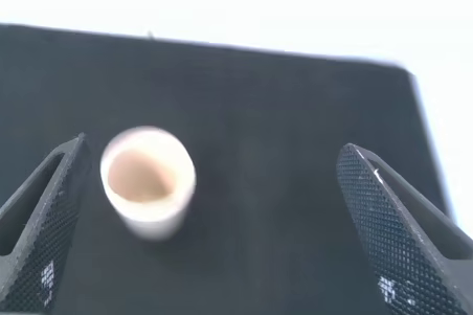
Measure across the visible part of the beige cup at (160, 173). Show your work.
True size: about 7.9 cm
Edges: (114, 206), (188, 154)
Size in the image = sqrt((188 - 114)^2 + (206 - 154)^2) = 90 px
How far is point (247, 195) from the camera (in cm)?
40.4
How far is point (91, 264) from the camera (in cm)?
35.8
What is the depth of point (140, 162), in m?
0.34
